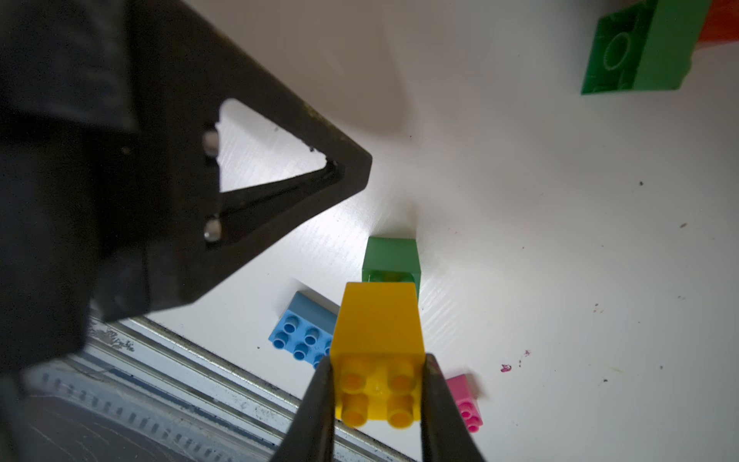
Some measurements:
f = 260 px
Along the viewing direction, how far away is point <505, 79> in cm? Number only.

13.8

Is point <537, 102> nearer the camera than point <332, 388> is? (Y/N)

N

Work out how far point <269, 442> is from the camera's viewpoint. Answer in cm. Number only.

24.4

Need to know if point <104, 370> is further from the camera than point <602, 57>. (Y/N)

Y

